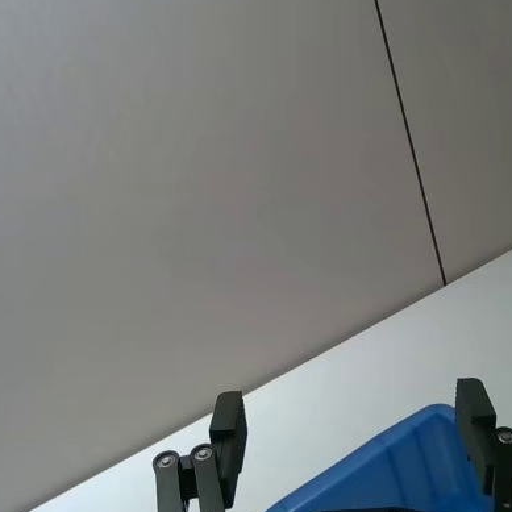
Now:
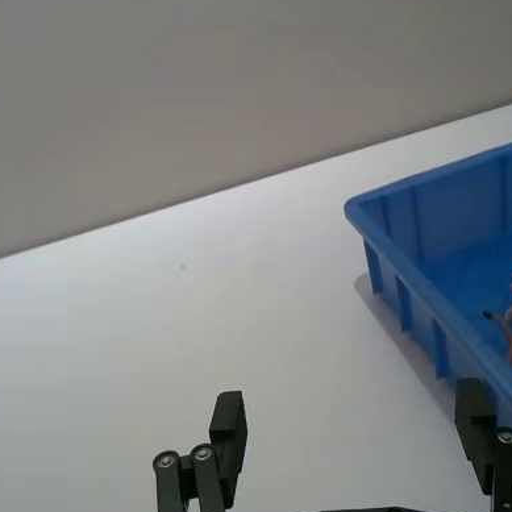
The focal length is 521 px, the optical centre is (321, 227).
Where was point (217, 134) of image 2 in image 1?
[83, 414]
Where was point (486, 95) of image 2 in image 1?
[376, 304]
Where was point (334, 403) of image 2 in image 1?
out of view
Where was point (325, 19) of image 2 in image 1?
[191, 269]
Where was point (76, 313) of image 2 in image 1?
out of view
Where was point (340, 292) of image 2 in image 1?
out of view
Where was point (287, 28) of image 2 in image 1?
[150, 287]
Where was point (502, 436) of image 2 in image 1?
on the gripper
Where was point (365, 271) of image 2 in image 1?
out of view
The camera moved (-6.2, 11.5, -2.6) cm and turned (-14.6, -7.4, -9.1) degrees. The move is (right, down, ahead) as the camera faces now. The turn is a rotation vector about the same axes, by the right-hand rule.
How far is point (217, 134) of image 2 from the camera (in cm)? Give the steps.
Same point in image 1: (83, 414)
Lens distortion: small
Without the rotation = (83, 414) rotated by (14.6, 7.4, 9.1) degrees = (155, 238)
Parallax in y = 238 - 134 = 104 px
Pixels from centre = 238 - 227 = 11 px
Depth = (focal length * move down - pixels from centre * move ahead) / parallax = (521 * 11.5 - 11 * (-2.6)) / 104 = (5991.5 - (-28.6)) / 104 = 6020.1 / 104 = 57.9 cm
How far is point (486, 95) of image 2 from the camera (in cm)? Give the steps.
Same point in image 1: (376, 304)
Lens distortion: small
Without the rotation = (376, 304) rotated by (14.6, 7.4, 9.1) degrees = (442, 184)
Parallax in y = 184 - 95 = 89 px
Pixels from centre = 184 - 227 = -43 px
Depth = (focal length * move down - pixels from centre * move ahead) / parallax = (521 * 11.5 - (-43) * (-2.6)) / 89 = (5991.5 - 111.8) / 89 = 5879.7 / 89 = 66.1 cm
